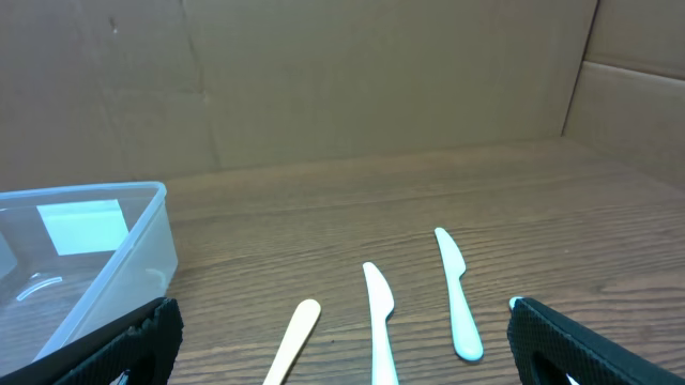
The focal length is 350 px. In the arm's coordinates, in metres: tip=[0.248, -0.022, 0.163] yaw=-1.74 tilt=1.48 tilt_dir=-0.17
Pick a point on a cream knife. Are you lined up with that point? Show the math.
Cream knife: at (291, 337)
Going straight down, the gripper lands: below the picture
Gap right in the picture ≈ -0.051 m
Gap up in the picture ≈ 0.130 m
Picture right, in the arm's axes = (cos(yaw), sin(yaw)) = (cos(-1.74), sin(-1.74)) = (-0.168, -0.986)
Picture up, in the arm's axes = (-sin(yaw), cos(yaw)) = (0.986, -0.168)
Move = gap right × picture right + gap up × picture up = -0.051 × (-0.168, -0.986) + 0.130 × (0.986, -0.168) = (0.137, 0.028) m
Goal = tip + move = (0.248, -0.022) + (0.137, 0.028) = (0.385, 0.006) m
Distance to move = √(0.137² + 0.028²) = 0.140 m
Lined up (within 0.02 m)? 0.140 ≥ 0.02, so no
